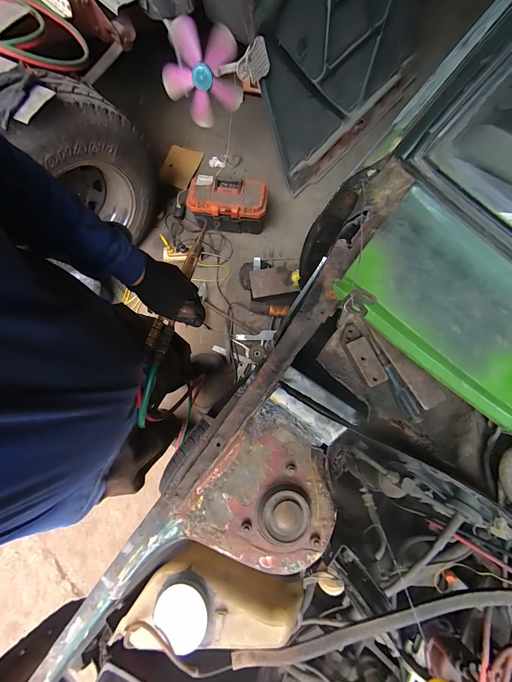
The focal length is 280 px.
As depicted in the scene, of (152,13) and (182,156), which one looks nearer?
(152,13)

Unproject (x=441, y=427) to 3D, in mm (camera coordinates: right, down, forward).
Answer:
(309, 144, 467)

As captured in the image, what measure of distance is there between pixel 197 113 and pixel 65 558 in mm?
2026

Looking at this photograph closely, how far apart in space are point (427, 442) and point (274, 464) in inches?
9.96

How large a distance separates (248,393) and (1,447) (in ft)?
0.890

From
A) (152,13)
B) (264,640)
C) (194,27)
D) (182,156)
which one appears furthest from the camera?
(182,156)

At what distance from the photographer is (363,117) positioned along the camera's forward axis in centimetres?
179.8

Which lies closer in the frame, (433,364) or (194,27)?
(433,364)

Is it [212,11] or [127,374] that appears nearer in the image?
[127,374]

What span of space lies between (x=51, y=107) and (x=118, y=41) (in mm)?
651

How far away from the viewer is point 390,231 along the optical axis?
0.410 m

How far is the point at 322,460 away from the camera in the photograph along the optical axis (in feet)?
1.449

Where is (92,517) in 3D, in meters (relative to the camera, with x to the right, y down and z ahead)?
(-0.743, 0.805, 1.281)

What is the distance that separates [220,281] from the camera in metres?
1.540

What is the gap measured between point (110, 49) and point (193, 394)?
1.551m

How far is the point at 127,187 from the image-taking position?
4.089 feet

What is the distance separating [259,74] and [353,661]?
186.0 cm

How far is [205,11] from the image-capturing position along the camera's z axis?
4.211ft

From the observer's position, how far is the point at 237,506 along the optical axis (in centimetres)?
40.0

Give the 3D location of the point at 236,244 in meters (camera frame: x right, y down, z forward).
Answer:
(-0.112, -0.550, 1.600)

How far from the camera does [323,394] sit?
1.551ft

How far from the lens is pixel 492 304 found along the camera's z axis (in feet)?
1.208

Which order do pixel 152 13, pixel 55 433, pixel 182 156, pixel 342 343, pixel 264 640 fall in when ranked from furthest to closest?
pixel 182 156
pixel 152 13
pixel 342 343
pixel 264 640
pixel 55 433
